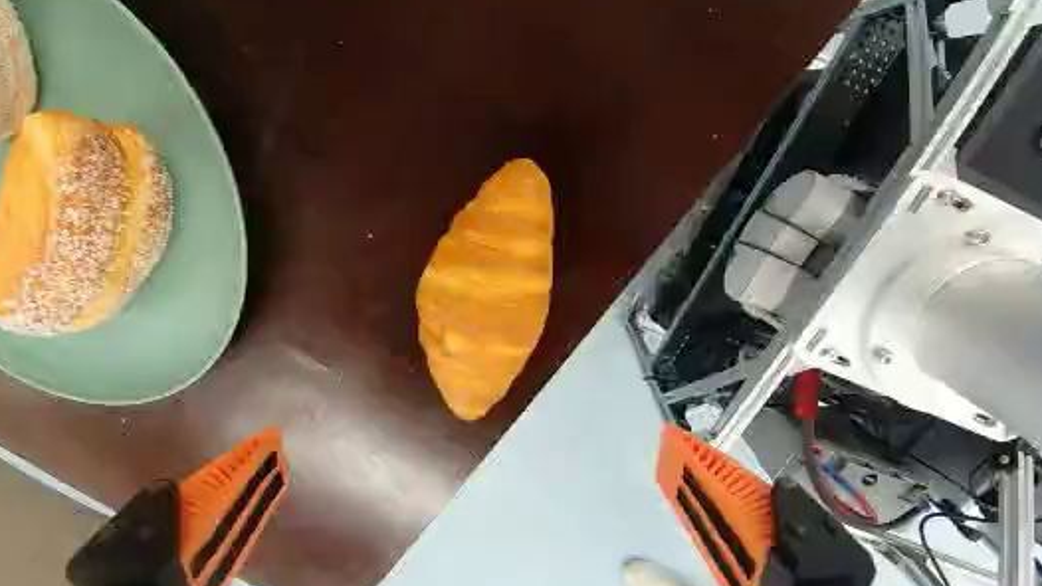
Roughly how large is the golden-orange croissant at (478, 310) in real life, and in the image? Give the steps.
Real size: about 12.2 cm
Edge pixels: (439, 389), (545, 177)
Size in pixels = sqrt((545 - 439)^2 + (389 - 177)^2) = 237 px
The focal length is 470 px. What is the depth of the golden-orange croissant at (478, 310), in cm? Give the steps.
Distance from the camera = focal length * real size / size in pixels = 470 * 12.2 / 237 = 24.2 cm
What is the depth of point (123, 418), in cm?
33.8
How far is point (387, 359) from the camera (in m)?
0.293
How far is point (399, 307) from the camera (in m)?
0.279
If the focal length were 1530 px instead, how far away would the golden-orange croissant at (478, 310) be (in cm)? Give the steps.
Distance from the camera = focal length * real size / size in pixels = 1530 * 12.2 / 237 = 78.8 cm
